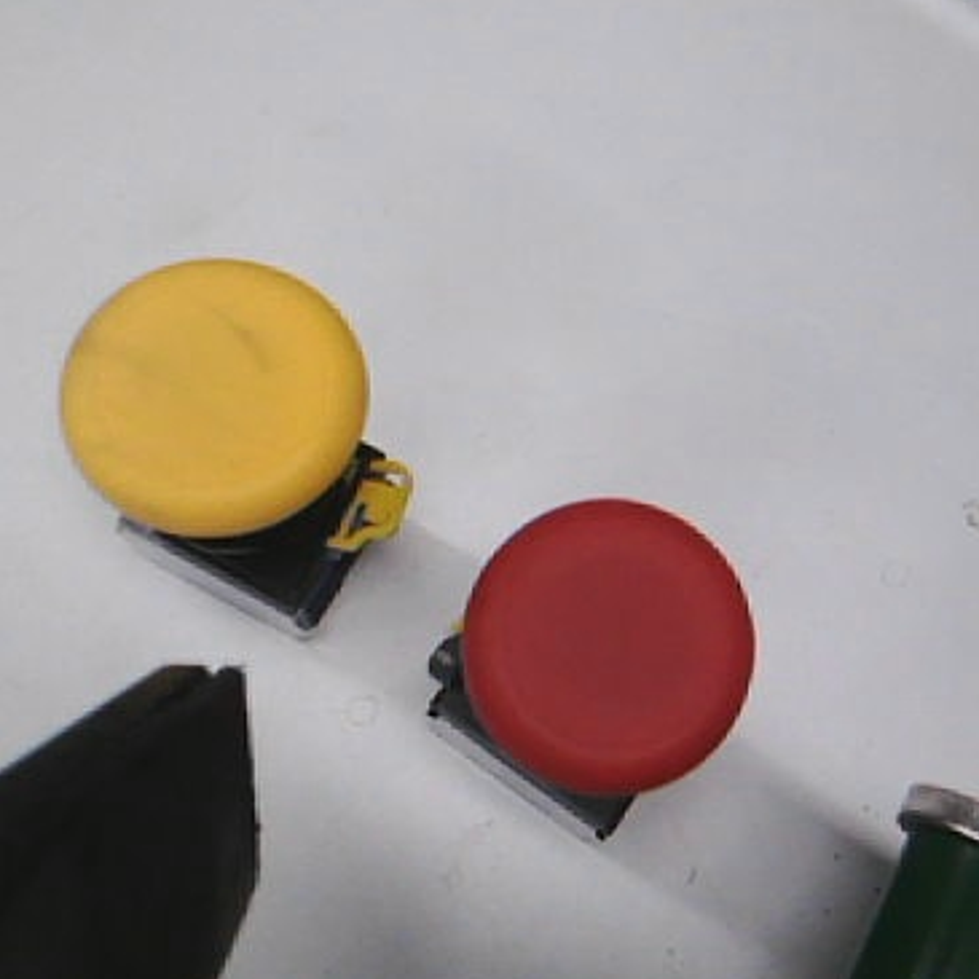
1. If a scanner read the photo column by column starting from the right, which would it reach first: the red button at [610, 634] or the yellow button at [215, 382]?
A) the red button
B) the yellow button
A)
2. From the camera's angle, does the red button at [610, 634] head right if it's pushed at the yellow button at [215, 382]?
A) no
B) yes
A)
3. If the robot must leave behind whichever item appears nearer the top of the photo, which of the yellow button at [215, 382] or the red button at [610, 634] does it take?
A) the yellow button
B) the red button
B)
